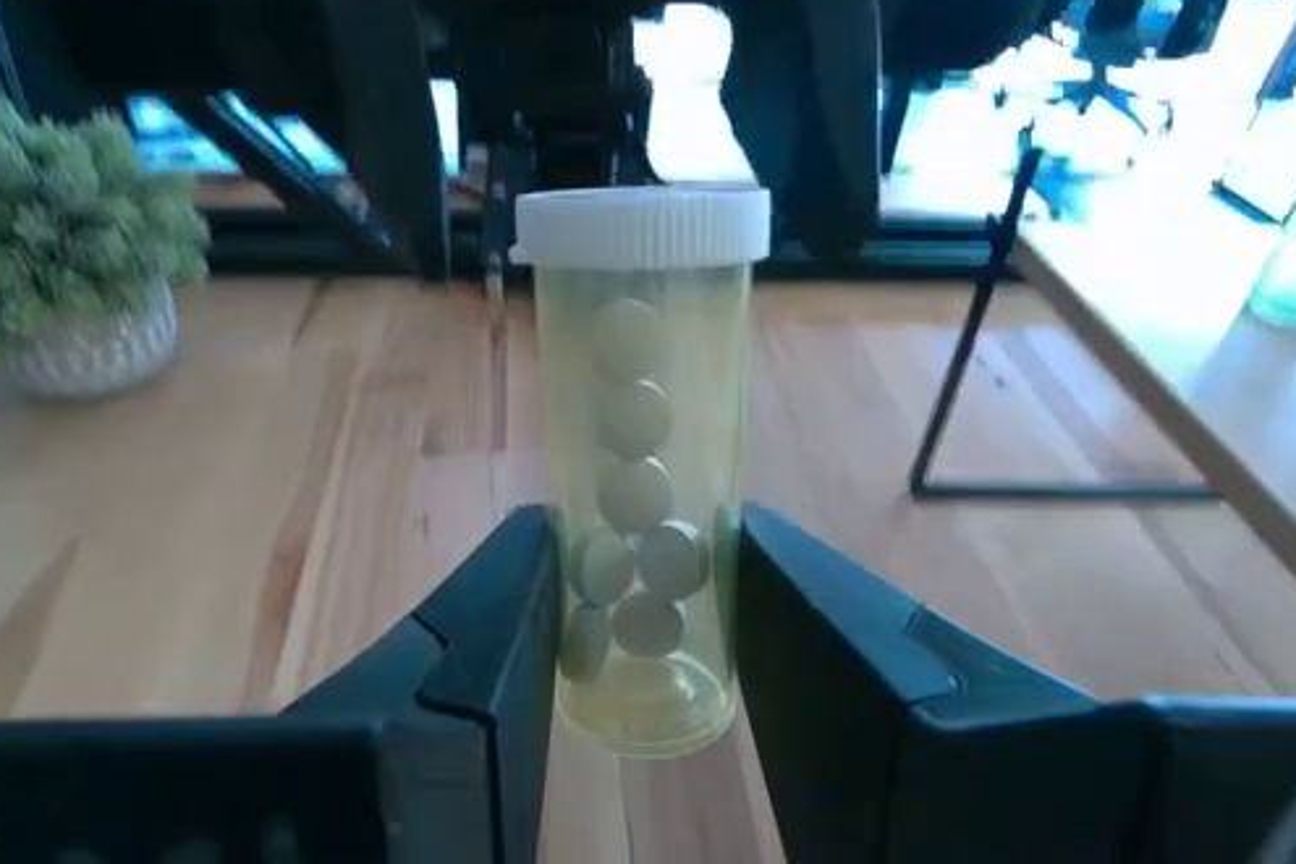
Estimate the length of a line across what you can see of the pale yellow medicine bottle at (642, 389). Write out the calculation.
True size ~ 6.8 cm
Endpoints: (642, 189), (642, 755)
Size in pixels = 755 - 189 = 566 px
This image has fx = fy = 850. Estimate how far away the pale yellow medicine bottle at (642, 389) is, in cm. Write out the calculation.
Distance = focal length * true size / size in pixels = 850 * 6.8 / 566 = 10.2 cm
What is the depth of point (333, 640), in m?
0.345
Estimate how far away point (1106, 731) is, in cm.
4.0
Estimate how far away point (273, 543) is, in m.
0.386
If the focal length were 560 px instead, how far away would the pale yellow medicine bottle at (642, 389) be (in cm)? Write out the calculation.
Distance = focal length * true size / size in pixels = 560 * 6.8 / 566 = 6.7 cm
